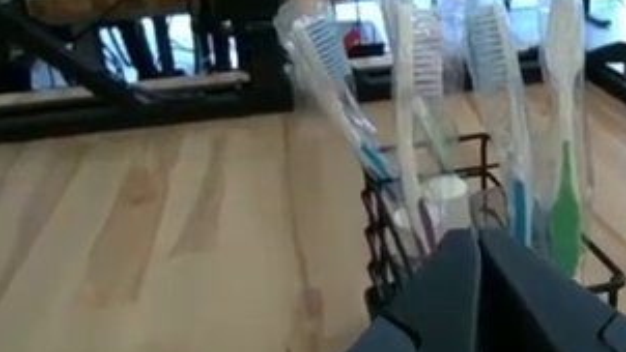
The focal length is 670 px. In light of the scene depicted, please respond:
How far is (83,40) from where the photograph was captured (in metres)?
1.78

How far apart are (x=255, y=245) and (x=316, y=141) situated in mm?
187

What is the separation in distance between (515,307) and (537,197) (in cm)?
17.1

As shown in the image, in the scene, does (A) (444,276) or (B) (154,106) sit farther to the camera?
(B) (154,106)

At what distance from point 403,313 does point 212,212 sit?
1.570ft

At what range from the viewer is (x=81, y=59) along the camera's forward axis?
73.2cm

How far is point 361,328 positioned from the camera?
390 millimetres

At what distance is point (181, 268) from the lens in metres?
0.47

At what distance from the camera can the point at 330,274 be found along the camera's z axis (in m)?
0.45

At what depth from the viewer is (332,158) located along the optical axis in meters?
0.61

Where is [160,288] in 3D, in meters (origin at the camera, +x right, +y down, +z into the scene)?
(-0.095, 0.072, 0.455)

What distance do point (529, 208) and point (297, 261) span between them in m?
0.24

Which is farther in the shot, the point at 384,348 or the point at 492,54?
the point at 492,54

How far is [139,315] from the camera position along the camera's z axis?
0.43 meters

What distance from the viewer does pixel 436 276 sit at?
0.09 meters

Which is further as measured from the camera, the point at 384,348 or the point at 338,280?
the point at 338,280

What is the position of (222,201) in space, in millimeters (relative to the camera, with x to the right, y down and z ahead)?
(-69, 20, 559)
